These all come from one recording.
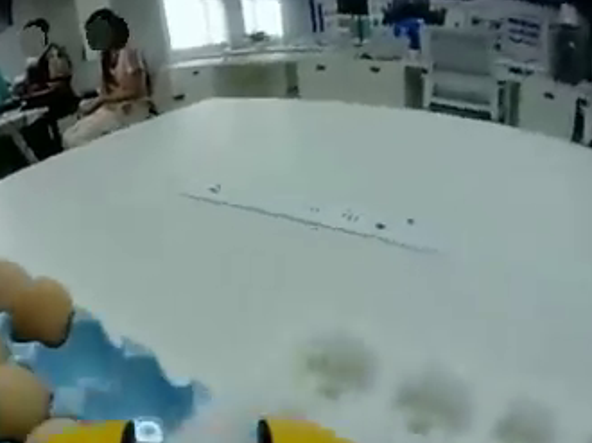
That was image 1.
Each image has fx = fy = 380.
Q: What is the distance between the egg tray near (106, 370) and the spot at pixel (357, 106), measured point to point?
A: 0.797 m
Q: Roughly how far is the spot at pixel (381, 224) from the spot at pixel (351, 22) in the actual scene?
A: 5.753 m
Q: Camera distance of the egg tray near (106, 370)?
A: 0.168 m
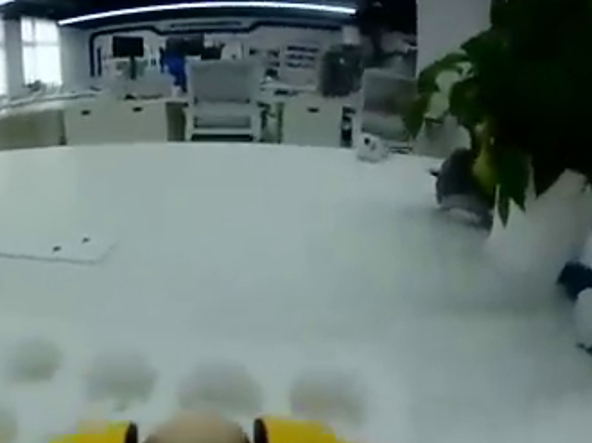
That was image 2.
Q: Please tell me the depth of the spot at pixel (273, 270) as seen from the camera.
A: 0.334 m
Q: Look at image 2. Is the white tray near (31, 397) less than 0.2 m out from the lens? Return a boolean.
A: true
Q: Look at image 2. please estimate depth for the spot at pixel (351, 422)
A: 0.154 m
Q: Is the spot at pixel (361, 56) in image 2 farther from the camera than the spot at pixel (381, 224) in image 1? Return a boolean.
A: true
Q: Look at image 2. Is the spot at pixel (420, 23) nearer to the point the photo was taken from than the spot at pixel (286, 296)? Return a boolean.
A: false
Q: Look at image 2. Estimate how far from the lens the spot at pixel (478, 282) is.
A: 0.345 m
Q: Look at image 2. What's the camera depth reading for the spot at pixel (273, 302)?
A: 0.286 m
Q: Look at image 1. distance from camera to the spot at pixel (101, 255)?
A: 0.308 m
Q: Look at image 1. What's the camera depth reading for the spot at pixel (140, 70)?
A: 1.930 m
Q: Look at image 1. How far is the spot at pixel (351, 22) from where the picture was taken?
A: 5.165 m
